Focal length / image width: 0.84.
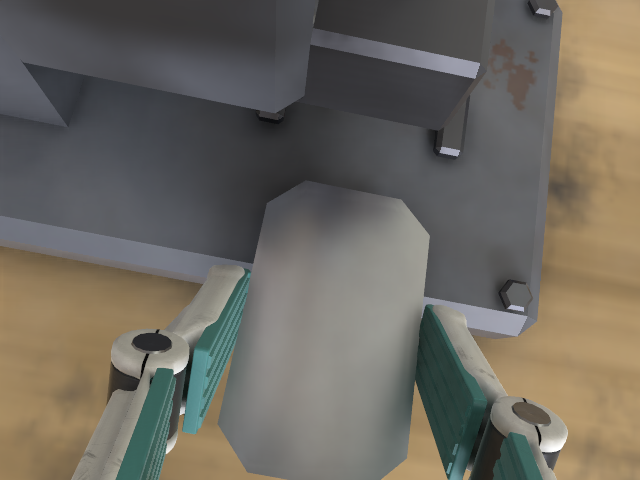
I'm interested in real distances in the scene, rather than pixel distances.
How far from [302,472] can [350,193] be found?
0.096 metres

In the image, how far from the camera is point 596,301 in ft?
0.888

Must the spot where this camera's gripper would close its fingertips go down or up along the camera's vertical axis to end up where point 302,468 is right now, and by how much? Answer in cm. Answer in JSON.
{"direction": "down", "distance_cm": 3.8}

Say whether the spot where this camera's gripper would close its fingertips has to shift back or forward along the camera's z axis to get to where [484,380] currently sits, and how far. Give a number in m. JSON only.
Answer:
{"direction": "back", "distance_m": 0.031}

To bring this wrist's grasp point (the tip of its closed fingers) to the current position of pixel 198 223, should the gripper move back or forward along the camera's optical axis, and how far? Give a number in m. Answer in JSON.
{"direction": "forward", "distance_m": 0.053}

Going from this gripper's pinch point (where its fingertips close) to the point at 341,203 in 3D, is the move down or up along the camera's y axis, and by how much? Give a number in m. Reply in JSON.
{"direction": "up", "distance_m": 0.045}

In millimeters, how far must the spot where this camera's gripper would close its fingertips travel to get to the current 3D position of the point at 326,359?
11

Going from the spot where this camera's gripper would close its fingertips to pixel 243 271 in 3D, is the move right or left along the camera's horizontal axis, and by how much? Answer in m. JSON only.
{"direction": "left", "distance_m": 0.029}

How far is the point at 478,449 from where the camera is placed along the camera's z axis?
0.132 metres

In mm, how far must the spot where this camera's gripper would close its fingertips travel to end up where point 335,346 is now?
11

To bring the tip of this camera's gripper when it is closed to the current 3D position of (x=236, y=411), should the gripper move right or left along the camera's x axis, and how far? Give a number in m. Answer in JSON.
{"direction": "left", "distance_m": 0.030}

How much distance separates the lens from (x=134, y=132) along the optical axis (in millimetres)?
228

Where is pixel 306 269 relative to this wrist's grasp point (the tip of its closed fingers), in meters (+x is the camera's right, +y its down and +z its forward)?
(-0.008, -0.022, 0.018)

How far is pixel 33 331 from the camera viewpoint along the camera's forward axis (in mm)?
245

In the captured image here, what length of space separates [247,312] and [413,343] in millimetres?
57

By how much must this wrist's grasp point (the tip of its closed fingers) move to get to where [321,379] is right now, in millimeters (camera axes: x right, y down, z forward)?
(-3, 13, 6)

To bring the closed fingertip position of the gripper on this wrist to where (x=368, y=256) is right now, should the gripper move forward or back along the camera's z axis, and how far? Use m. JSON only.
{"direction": "forward", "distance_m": 0.022}

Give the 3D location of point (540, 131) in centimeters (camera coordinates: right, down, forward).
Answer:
(9.9, -4.9, 24.4)

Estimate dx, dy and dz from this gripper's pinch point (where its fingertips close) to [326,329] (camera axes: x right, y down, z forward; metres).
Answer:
(-0.002, -0.002, 0.012)

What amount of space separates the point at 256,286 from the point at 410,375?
59 millimetres
